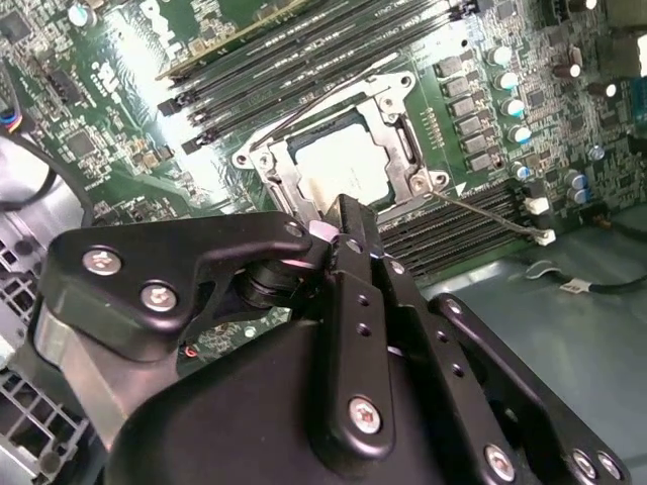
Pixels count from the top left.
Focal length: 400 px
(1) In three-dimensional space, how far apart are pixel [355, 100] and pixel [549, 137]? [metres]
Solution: approx. 0.108 metres
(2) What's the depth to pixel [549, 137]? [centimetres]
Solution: approx. 21.6 centimetres
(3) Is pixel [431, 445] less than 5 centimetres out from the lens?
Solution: no
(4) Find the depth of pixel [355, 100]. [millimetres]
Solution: approx. 205 millimetres
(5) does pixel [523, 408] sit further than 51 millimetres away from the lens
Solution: yes
